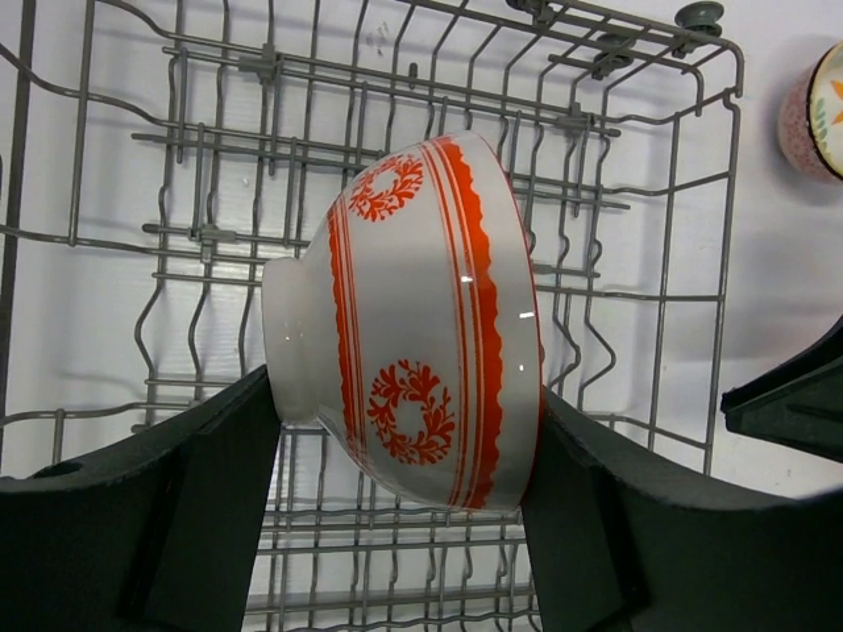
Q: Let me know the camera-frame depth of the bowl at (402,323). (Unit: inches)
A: 4.4 in.
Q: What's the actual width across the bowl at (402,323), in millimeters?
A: 64 mm.
